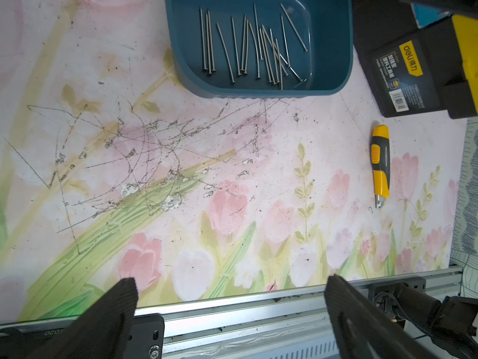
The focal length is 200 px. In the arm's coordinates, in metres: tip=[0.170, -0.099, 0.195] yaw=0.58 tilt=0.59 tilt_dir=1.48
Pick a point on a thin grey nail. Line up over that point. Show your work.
Thin grey nail: pixel (305, 46)
Spot straight below the gripper: (177, 214)
Gap right in the image ≈ 0.199 m
Gap up in the image ≈ 0.238 m
Image right, in the arm's axes = (cos(yaw), sin(yaw)) = (cos(0.58), sin(0.58)) = (0.836, 0.548)
Image up, in the arm's axes = (-sin(yaw), cos(yaw)) = (-0.548, 0.836)
Move = gap right * image right + gap up * image up = 0.199 * (0.836, 0.548) + 0.238 * (-0.548, 0.836) = (0.036, 0.308) m
Target = tip + move = (0.170, -0.099) + (0.036, 0.308) = (0.206, 0.209) m
Distance to move = sqrt(0.036^2 + 0.308^2) = 0.310 m
Lined up before moving (within 0.02 m)? 0.310 >= 0.02, so no
